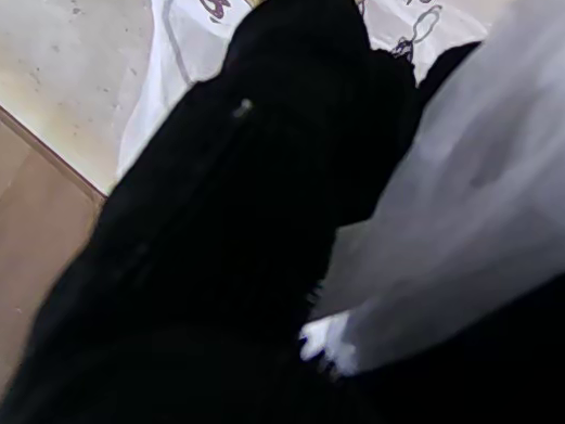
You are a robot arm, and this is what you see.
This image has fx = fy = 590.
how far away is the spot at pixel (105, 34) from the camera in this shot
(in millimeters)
Approximately 585 mm.

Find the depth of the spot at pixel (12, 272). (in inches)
That's 20.7 in.

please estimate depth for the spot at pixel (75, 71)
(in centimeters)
Roughly 57.4 cm.

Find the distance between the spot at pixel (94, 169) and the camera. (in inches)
Somewhere near 21.6 in.

